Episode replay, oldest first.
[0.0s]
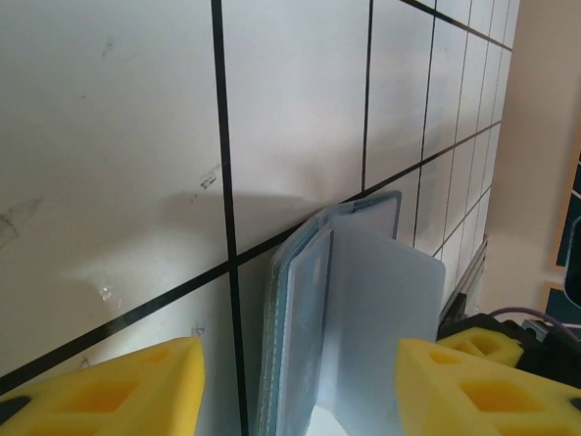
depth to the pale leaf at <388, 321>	0.149 m
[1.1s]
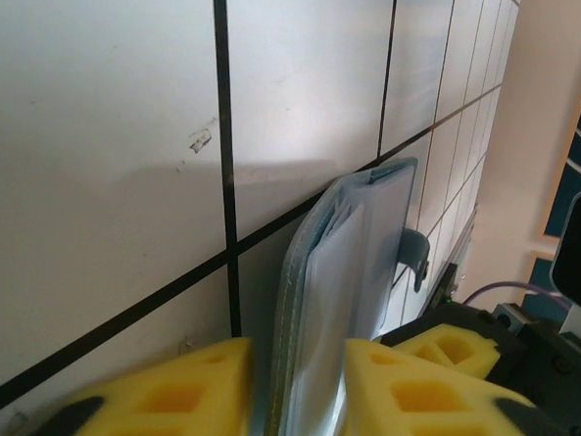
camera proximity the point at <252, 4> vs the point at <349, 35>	the point at <252, 4>
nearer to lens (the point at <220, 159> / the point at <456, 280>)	the point at <220, 159>
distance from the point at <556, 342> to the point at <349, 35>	0.128 m
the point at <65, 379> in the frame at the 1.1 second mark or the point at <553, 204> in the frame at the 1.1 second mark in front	the point at <65, 379> in the frame at the 1.1 second mark
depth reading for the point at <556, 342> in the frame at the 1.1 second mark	0.135 m
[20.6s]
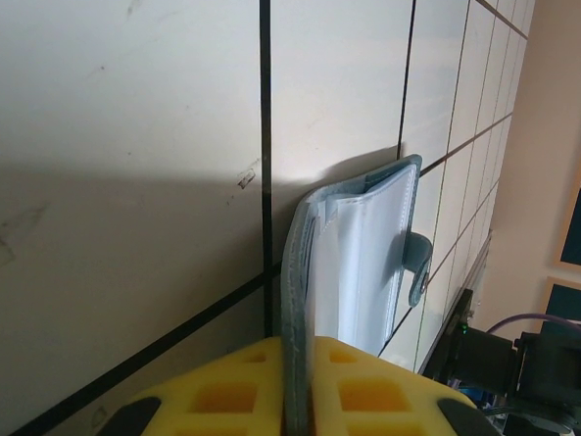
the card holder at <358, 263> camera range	0.150 m
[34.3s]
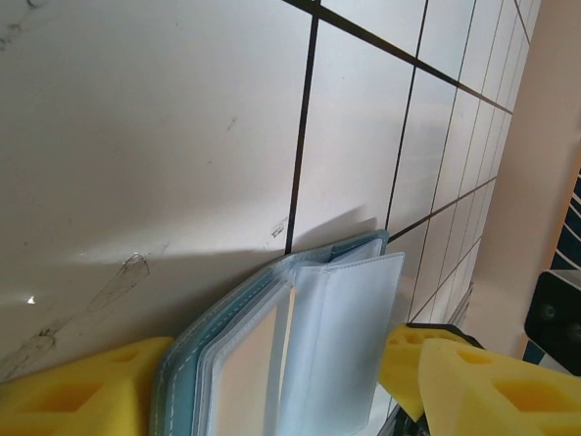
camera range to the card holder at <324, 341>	0.151 m
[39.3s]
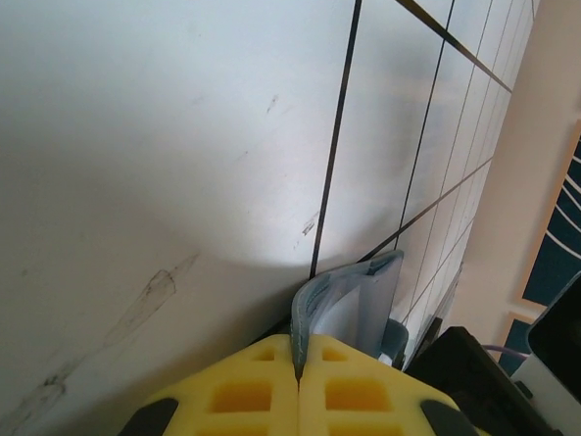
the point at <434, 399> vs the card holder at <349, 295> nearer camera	the point at <434, 399>
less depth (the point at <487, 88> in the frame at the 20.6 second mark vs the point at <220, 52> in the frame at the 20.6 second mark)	the point at <220, 52> in the frame at the 20.6 second mark
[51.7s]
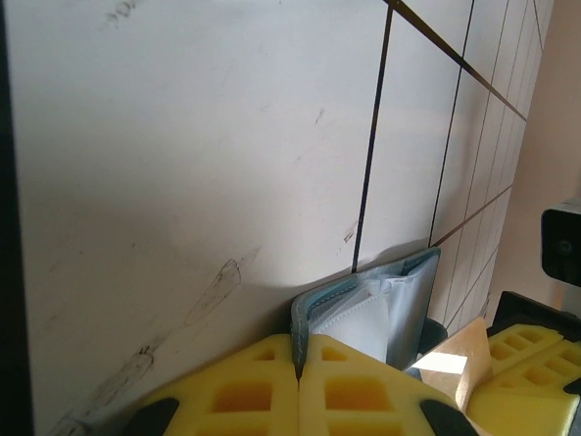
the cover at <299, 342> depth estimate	0.085 m
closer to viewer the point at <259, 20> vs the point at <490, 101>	the point at <259, 20>
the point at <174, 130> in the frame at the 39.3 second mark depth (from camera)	0.062 m
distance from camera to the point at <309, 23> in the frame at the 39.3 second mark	0.085 m
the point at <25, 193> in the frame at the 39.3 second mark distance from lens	0.046 m
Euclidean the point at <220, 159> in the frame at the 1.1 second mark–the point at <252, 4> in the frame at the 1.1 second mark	0.034 m
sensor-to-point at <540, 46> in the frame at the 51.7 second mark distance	0.521 m
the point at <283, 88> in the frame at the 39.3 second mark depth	0.083 m
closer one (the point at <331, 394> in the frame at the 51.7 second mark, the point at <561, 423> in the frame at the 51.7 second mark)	the point at <331, 394> in the frame at the 51.7 second mark
